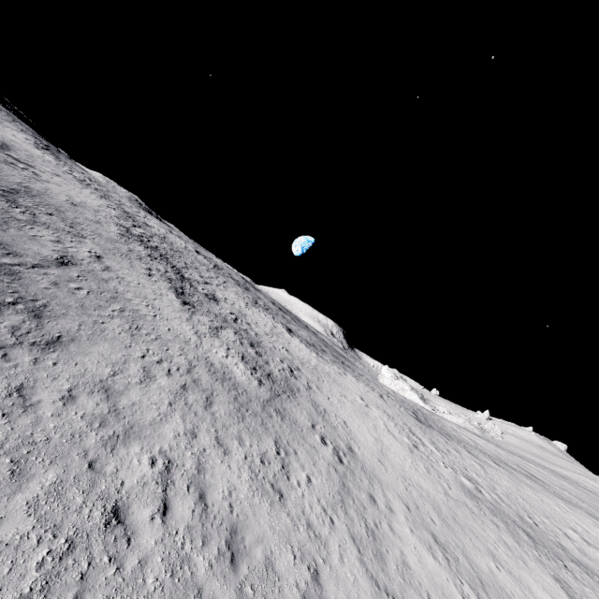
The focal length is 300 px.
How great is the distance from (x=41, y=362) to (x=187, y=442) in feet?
16.3

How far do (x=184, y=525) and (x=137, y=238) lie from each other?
31.4 m

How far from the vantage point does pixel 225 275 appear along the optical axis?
187ft

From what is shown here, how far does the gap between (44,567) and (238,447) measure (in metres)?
6.21

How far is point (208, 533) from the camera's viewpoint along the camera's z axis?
7457 mm

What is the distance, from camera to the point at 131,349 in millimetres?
12375

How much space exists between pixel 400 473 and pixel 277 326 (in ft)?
80.1

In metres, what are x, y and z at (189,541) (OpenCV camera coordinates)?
(-2.58, 5.67, 7.02)

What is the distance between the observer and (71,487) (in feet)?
21.4

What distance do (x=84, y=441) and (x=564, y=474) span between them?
68.8 m

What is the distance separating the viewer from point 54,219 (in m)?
20.2

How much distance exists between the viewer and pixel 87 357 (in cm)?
1034

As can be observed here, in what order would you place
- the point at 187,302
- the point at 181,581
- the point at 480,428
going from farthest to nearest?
the point at 480,428
the point at 187,302
the point at 181,581

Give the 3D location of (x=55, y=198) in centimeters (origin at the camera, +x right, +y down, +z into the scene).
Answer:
(-2033, -839, 2497)

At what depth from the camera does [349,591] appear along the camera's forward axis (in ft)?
27.3

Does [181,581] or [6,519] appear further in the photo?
[181,581]

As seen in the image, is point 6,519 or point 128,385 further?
point 128,385

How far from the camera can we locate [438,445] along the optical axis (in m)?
26.2

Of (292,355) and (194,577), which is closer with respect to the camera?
(194,577)

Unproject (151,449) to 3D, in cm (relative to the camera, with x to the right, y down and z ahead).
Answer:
(-426, 431, 860)

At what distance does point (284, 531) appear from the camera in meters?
8.88

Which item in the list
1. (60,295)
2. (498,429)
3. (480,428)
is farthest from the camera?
(498,429)

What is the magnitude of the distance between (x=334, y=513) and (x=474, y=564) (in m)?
7.27
